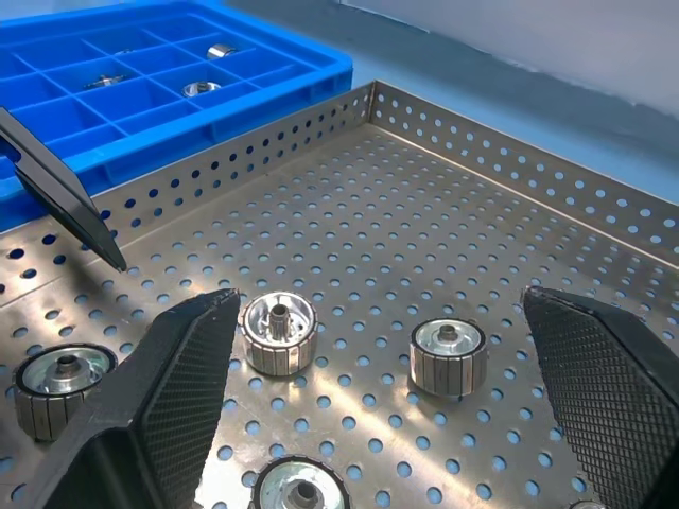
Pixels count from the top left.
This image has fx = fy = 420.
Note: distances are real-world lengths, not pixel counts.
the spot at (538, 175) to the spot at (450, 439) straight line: 0.24 meters
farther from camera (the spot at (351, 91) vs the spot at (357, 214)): the spot at (351, 91)
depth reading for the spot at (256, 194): 0.32 meters
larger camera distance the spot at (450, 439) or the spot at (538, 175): the spot at (538, 175)
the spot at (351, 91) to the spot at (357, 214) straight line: 0.13 meters
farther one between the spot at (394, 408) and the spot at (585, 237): the spot at (585, 237)
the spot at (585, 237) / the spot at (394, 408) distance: 0.22 meters
